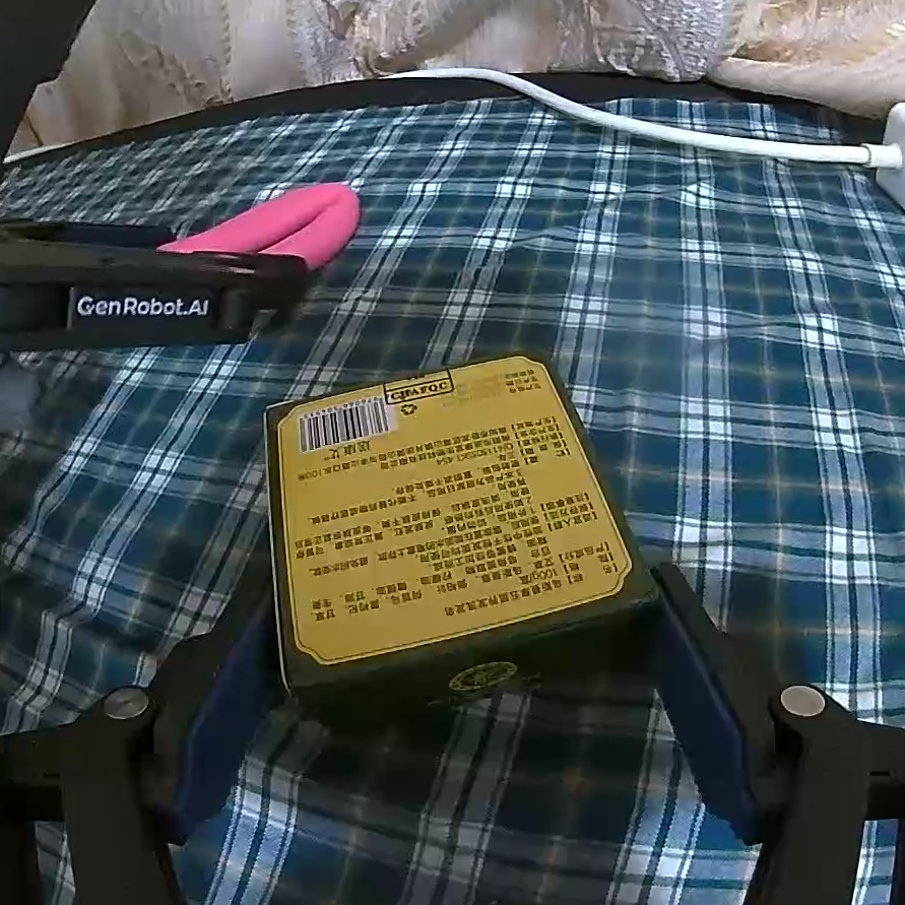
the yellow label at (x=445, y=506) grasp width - 0.058 m
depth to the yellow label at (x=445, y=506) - 0.112 m
